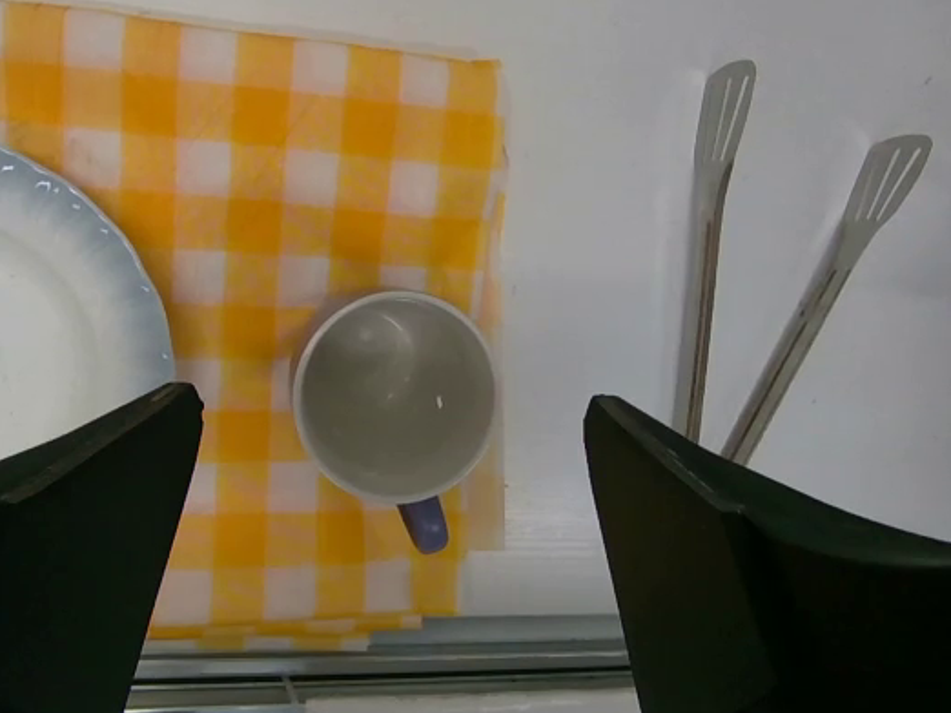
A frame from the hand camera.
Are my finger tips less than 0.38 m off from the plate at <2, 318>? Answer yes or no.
yes

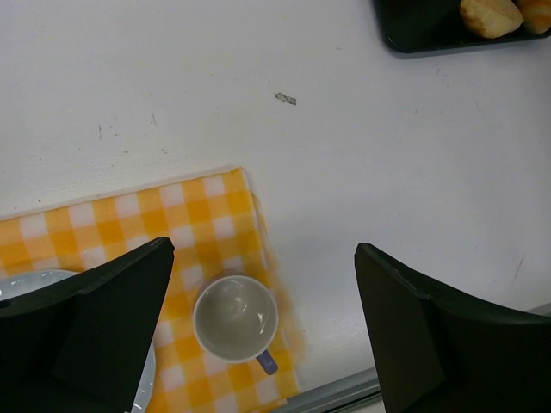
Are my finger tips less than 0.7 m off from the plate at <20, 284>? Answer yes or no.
yes

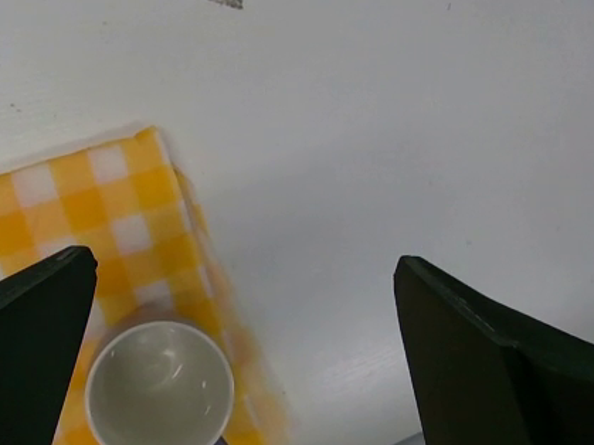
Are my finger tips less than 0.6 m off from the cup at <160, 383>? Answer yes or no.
yes

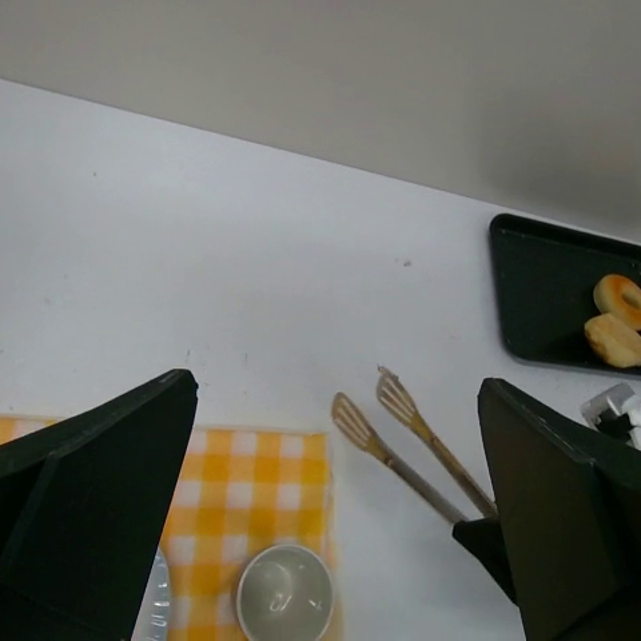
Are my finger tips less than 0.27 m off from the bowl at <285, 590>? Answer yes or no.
no

